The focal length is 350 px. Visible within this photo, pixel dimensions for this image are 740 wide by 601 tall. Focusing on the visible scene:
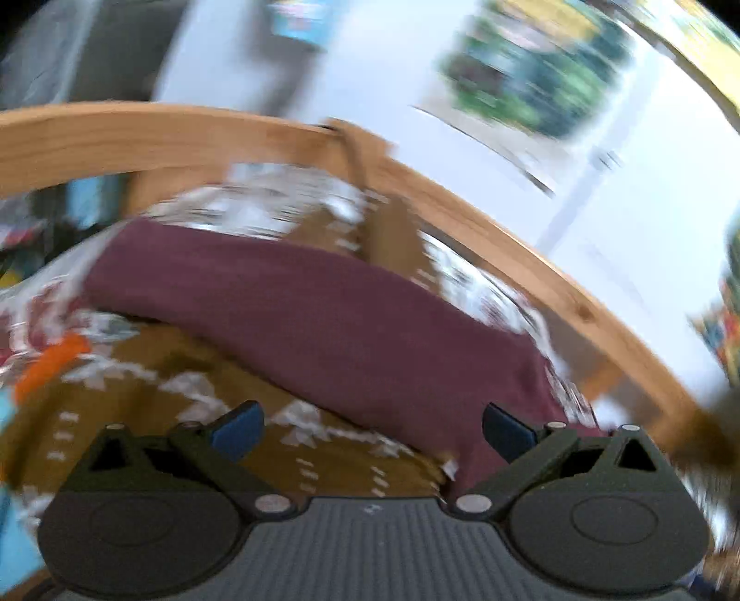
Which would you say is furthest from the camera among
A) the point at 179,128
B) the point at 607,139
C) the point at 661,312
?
the point at 661,312

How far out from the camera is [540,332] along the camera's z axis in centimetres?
46.6

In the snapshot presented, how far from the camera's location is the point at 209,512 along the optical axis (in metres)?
0.052

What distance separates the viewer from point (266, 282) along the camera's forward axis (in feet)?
0.660

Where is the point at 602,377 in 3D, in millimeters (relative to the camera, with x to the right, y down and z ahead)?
(370, 89, 459)

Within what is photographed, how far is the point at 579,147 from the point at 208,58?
78.9cm

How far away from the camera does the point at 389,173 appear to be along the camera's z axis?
0.471 meters

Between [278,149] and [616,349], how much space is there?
0.555 meters

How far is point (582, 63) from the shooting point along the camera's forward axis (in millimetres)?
348

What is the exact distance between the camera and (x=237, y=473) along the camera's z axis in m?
0.070

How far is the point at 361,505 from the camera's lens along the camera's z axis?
59mm

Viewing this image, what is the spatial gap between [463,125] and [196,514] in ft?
1.853

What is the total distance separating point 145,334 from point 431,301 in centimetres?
18.5

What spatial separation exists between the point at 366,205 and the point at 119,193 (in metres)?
0.202

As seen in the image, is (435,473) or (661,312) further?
(661,312)

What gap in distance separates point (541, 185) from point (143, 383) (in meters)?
0.548

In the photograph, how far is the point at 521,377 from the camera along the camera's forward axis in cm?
37.7

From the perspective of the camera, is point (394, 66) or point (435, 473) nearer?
point (435, 473)

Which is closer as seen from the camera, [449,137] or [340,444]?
[340,444]

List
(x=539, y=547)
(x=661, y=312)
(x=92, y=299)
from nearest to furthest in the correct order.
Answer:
(x=539, y=547) < (x=92, y=299) < (x=661, y=312)

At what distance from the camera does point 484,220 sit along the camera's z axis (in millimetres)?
451

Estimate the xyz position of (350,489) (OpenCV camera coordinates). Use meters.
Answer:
(-0.016, 0.111, 0.207)

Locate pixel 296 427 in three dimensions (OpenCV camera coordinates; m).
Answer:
(-0.047, 0.064, 0.196)
